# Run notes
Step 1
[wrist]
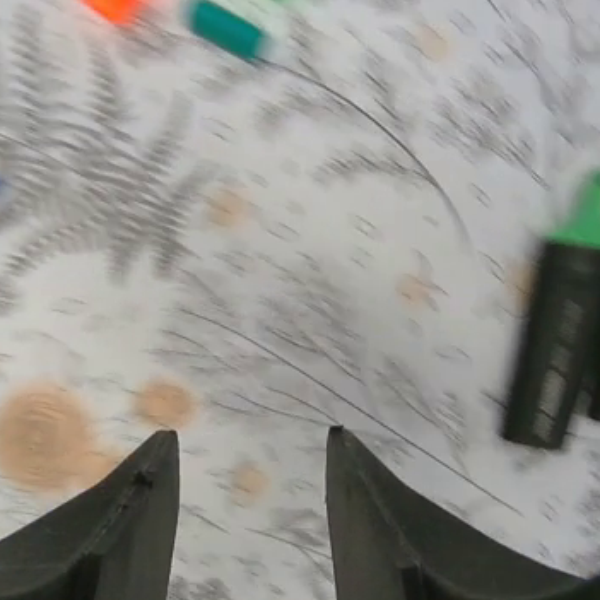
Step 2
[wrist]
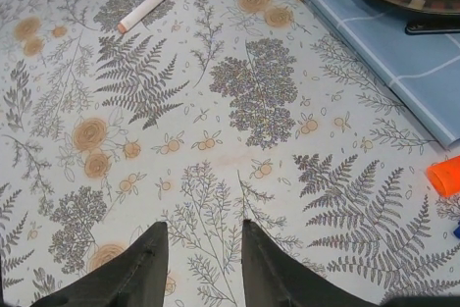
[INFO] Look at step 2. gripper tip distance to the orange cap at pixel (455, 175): 0.241 m
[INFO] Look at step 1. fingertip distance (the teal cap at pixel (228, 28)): 0.171 m
